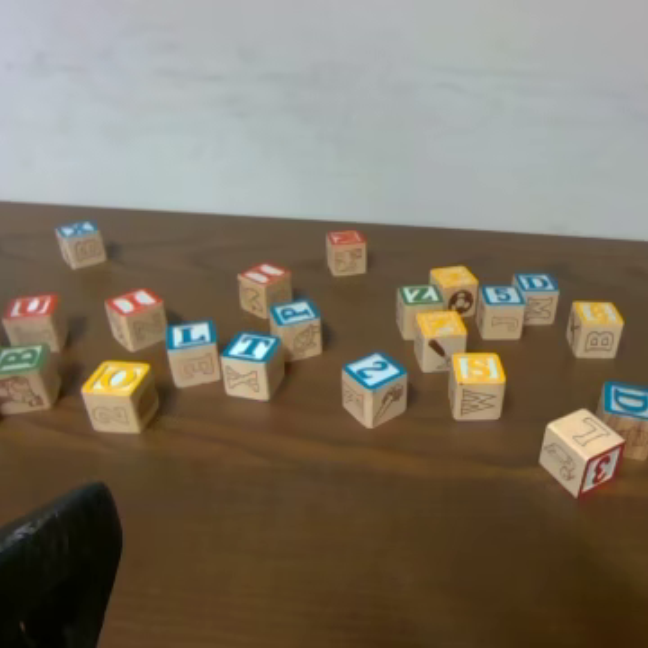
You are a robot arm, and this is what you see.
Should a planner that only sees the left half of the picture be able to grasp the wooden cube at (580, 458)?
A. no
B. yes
A

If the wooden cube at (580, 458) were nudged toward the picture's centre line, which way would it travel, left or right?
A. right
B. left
B

